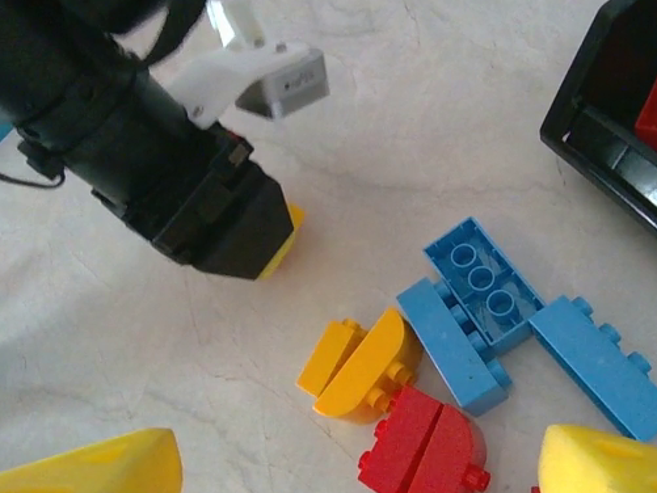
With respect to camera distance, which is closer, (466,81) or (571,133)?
(571,133)

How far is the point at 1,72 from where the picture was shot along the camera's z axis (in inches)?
7.39

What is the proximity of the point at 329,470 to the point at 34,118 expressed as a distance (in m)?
0.211

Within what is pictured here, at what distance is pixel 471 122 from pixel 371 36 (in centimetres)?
12.6

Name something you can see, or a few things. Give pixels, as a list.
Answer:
- yellow lego (286,248)

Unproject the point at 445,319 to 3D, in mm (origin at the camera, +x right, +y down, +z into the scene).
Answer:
(55, 34, 240)

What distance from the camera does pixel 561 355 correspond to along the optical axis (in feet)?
0.688

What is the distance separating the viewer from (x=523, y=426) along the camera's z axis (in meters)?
0.233

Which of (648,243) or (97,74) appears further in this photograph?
(648,243)

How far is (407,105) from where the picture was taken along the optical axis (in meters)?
0.350

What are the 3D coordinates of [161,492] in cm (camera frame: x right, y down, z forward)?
(-2.8, 4.1, 8.6)

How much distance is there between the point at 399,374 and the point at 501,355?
5.1cm

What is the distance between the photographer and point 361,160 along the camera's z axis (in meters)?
0.347

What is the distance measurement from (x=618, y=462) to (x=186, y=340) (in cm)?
31.1

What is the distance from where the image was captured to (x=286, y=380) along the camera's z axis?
30.1 centimetres

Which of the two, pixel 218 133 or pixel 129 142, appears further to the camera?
pixel 218 133

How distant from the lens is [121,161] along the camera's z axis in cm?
22.6

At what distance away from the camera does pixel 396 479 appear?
0.717 ft
